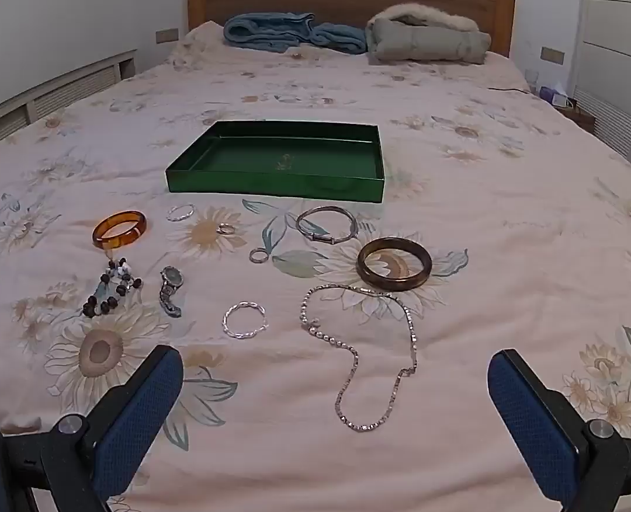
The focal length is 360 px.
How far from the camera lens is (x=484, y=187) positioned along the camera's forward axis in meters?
0.494

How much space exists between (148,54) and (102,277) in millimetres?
2253

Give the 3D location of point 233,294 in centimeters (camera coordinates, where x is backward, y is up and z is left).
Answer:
(-33.2, -3.6, 7.6)

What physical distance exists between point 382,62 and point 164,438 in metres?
1.533

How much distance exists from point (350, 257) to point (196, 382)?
20.0 centimetres

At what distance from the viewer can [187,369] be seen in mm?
260

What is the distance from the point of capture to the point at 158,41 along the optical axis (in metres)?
1.871

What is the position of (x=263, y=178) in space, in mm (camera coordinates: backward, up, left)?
(-456, 99, 68)

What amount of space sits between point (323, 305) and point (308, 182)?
0.634ft

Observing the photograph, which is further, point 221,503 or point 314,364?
point 314,364

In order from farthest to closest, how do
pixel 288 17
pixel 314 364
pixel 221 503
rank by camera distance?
pixel 288 17 → pixel 314 364 → pixel 221 503

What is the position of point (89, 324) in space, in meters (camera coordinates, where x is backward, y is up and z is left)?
(-0.291, -0.067, 0.216)

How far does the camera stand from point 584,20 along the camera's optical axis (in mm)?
1325

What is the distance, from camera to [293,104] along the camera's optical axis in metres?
0.834

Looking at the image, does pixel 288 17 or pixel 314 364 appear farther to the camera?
pixel 288 17

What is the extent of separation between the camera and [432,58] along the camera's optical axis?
131.2cm

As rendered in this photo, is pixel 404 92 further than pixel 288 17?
No

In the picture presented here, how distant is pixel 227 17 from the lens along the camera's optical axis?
1.701 meters

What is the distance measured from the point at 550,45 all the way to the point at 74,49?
2712mm

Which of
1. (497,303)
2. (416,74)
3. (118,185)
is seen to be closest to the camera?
(497,303)

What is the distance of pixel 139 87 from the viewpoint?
1152mm

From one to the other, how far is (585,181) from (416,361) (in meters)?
0.549

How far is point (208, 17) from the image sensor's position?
170.7cm
